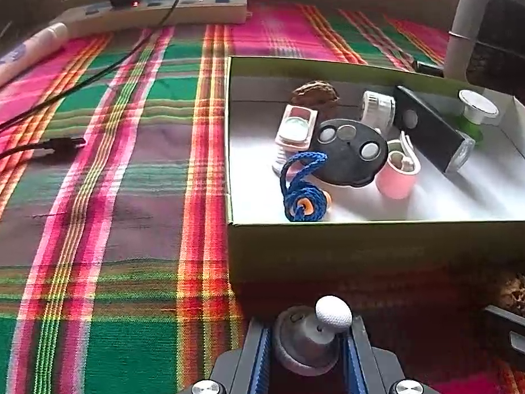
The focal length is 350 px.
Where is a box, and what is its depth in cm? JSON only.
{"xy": [521, 199], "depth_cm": 21.0}
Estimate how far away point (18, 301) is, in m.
0.11
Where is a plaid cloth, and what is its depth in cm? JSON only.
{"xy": [70, 286], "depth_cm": 12.4}
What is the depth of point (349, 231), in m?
0.12
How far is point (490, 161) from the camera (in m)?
0.23
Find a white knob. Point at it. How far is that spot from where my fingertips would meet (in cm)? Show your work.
Where the fingertips would meet: at (304, 323), depth ≈ 13.1 cm
White knob: at (332, 312), depth ≈ 10.3 cm
Ahead = object depth − fingertip depth = 10.3 − 13.1 = -2.8 cm
Right of the fingertips ≈ 0.8 cm
Down from the fingertips ≈ -1.1 cm
Total distance = √(ahead² + right² + down²) = √((-2.8)² + 0.8² + (-1.1)²) = 3.1 cm
